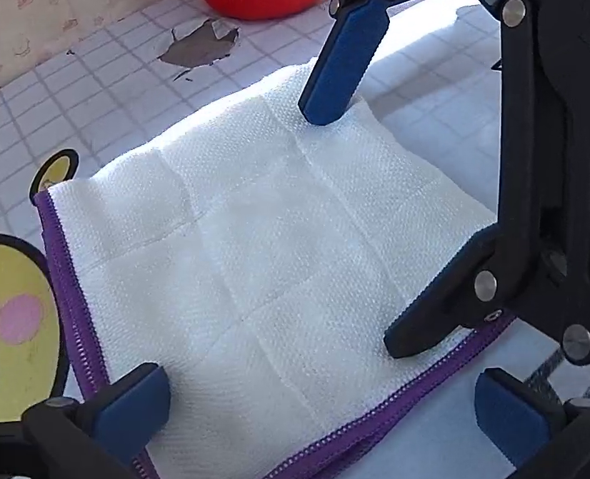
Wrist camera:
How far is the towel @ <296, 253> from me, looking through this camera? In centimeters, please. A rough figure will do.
17 centimeters
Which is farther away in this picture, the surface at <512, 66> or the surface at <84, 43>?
The surface at <84, 43>
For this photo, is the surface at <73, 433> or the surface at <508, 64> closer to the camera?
The surface at <73, 433>
